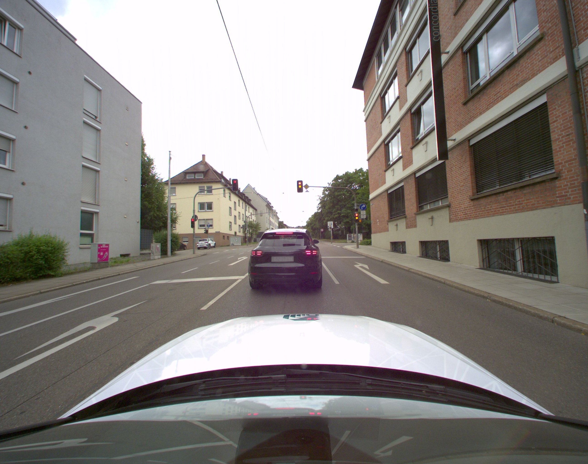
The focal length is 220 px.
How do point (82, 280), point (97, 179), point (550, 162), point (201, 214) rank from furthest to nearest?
point (201, 214), point (97, 179), point (82, 280), point (550, 162)

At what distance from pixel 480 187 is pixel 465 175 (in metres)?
0.74

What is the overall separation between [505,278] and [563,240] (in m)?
1.50

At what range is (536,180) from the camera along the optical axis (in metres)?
5.89

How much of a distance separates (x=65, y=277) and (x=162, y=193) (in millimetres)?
14398

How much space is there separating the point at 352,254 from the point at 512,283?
9958 mm

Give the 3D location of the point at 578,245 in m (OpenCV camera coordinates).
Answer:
(6.50, 0.34, 5.10)

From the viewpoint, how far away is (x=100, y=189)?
14.4m

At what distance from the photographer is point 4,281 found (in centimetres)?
797

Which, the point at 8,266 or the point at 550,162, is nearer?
the point at 550,162

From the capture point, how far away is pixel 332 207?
1737 inches

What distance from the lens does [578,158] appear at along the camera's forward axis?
195 inches

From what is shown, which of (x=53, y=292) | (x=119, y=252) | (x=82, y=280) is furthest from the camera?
(x=119, y=252)

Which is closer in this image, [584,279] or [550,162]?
[584,279]

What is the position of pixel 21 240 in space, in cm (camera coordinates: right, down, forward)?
(-1081, 36, 860)

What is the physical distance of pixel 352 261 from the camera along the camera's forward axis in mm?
11764

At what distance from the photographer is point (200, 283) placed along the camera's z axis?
7.11 m

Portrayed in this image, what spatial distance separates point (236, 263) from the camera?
451 inches

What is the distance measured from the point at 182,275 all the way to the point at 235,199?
3982cm

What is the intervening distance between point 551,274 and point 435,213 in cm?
502

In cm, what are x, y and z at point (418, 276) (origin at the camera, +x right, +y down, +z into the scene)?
(409, 154, 747)

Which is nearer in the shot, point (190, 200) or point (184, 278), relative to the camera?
point (184, 278)

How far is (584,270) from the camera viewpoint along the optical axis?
4986mm
